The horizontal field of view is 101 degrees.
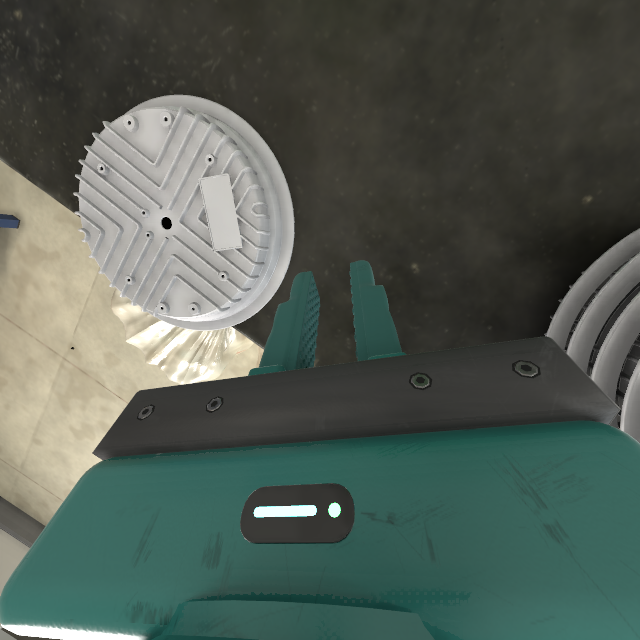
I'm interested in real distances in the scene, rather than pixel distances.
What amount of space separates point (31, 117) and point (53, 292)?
4.408 ft

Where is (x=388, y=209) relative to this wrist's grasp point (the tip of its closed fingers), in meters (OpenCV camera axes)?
(0.039, -0.054, 0.030)

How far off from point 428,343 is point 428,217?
0.091m

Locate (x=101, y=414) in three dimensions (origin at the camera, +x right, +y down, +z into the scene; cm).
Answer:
(-107.8, 46.6, 130.1)

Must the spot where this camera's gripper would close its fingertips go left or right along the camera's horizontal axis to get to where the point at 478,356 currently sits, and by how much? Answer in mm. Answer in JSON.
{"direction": "right", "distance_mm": 27}

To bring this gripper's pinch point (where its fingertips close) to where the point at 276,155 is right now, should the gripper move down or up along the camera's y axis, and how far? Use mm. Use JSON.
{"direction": "up", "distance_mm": 92}

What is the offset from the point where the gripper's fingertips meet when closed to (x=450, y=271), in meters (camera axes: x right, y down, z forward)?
(0.084, -0.012, 0.035)

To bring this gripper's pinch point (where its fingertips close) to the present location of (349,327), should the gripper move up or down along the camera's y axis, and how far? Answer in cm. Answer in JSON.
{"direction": "down", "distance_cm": 2.8}

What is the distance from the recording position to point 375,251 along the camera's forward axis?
190 millimetres

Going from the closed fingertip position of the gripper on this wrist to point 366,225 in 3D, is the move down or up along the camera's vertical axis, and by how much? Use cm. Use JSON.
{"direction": "up", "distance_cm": 4.5}

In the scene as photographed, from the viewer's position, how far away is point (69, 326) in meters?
1.190

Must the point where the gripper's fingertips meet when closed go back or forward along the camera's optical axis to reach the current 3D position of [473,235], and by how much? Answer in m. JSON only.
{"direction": "forward", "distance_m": 0.027}

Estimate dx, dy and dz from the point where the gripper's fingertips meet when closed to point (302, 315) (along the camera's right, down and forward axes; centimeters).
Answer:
(-1.6, 2.0, -3.7)

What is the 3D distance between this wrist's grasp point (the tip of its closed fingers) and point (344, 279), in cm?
4.9

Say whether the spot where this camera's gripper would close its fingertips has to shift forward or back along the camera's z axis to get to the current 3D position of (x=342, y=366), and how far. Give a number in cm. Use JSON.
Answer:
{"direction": "back", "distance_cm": 8.4}

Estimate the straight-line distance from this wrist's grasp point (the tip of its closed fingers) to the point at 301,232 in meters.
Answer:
0.064

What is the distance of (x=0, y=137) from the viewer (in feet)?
0.686

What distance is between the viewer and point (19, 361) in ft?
4.232

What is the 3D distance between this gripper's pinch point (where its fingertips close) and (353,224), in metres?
0.061

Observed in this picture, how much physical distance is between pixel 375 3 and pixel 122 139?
17.4cm
